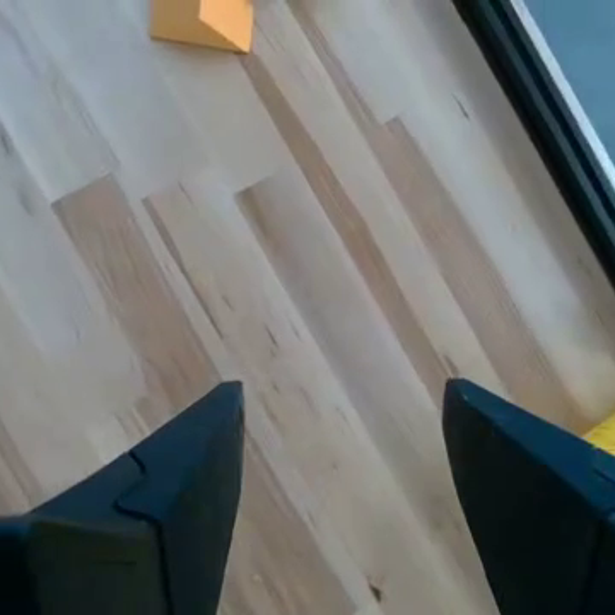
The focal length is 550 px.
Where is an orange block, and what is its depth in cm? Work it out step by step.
Location: (212, 26)
Edges: (151, 26), (251, 26)
Size in pixels = 251 − 151 = 100 px
Actual size ≈ 5.8 cm
Depth = focal length × actual size / size in pixels = 550 × 5.8 / 100 = 31.9 cm
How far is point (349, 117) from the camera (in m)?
0.338
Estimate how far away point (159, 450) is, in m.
0.075
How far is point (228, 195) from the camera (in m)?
0.323
